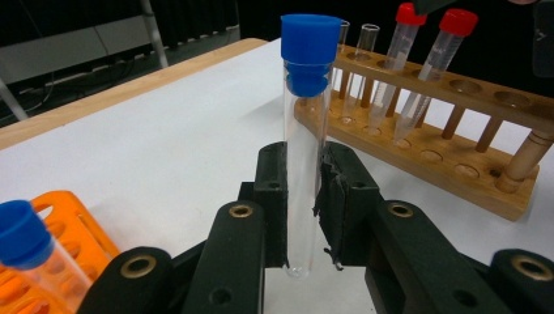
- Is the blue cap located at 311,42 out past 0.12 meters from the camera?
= No.
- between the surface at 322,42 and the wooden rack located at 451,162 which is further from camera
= wooden rack located at 451,162
